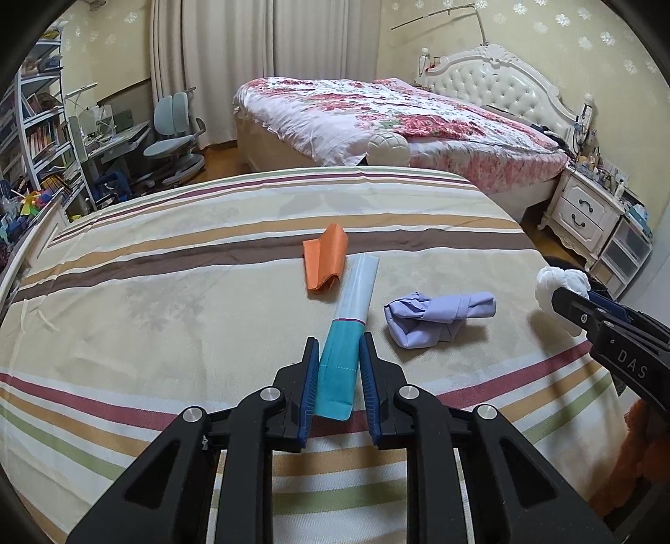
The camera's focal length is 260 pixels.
(1) Camera distance of point (x=367, y=290)?
Solution: Approx. 0.140 m.
(2) Please tell me the depth of point (x=220, y=144) as seen from the camera.
Solution: Approx. 2.231 m.
(3) Point (x=202, y=136) is how far from the camera?
Solution: Approx. 2.053 m.
(4) Could you estimate how far point (x=123, y=297) is from the camera?
Solution: Approx. 0.168 m.
(5) How far does point (x=239, y=76) lie from the point of view of this shot?
Solution: Approx. 1.768 m.
